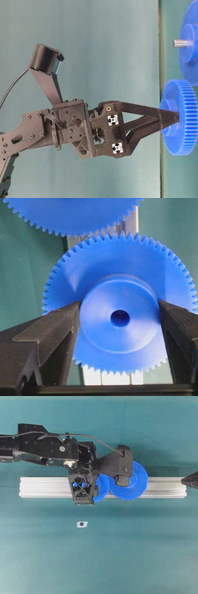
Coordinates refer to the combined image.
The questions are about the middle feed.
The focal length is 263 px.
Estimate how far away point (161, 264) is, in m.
0.16
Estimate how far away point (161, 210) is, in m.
0.24
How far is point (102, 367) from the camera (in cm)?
18.0
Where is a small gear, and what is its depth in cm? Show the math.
Position in the image: (119, 317)
Edge pixels: (82, 242), (161, 361)
Span in pixels = √((161 - 82)² + (361 - 242)²) = 143 px
Actual span ≈ 9.2 cm
Distance from the camera = focal length · actual span / span in pixels = 263 · 9.2 / 143 = 16.9 cm
